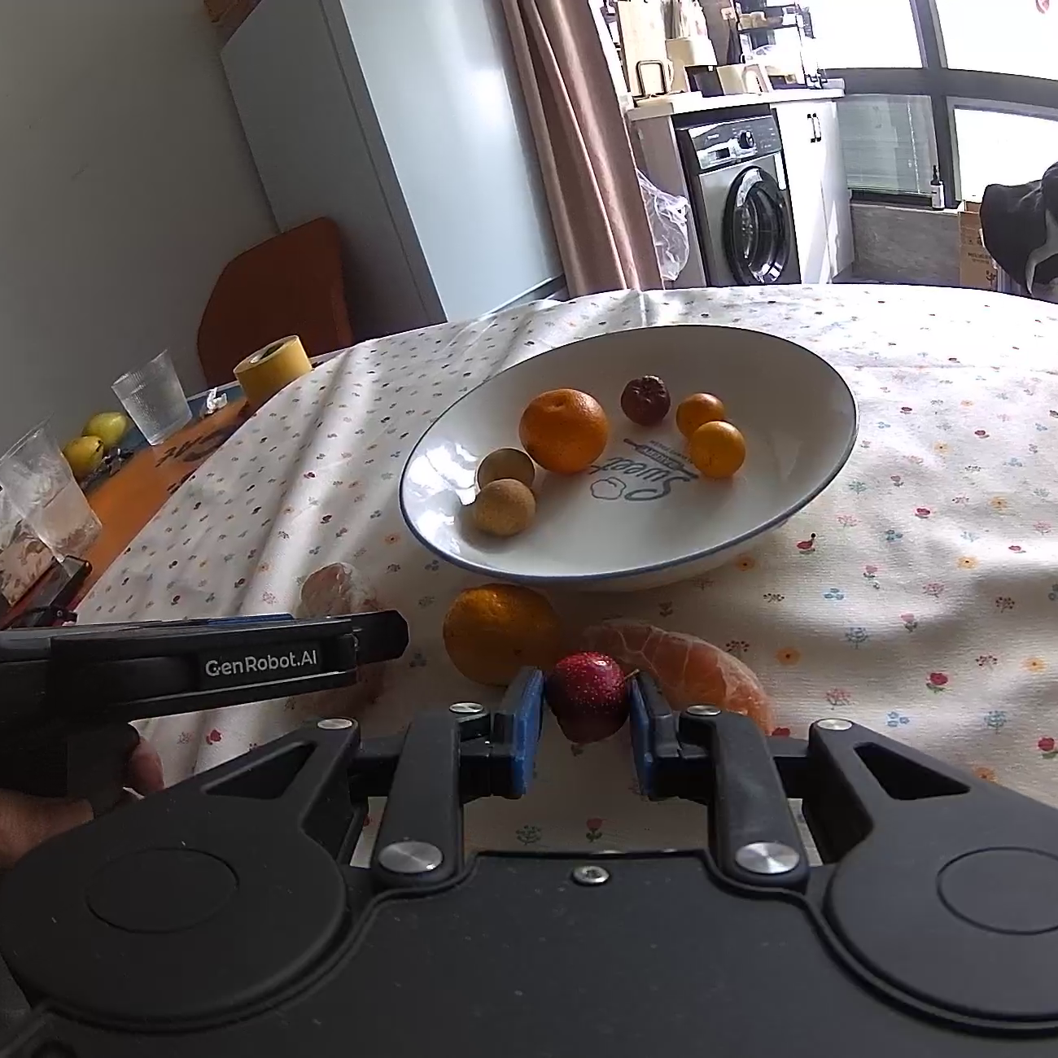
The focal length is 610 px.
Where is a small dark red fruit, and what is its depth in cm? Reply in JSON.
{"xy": [647, 402], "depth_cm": 31.0}
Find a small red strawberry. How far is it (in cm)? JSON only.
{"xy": [588, 684], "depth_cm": 12.8}
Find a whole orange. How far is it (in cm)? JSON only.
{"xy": [566, 424], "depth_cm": 28.5}
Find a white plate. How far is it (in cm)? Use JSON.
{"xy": [638, 519], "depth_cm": 26.6}
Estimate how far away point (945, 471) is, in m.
0.248
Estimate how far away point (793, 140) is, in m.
1.783
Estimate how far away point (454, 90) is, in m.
0.896
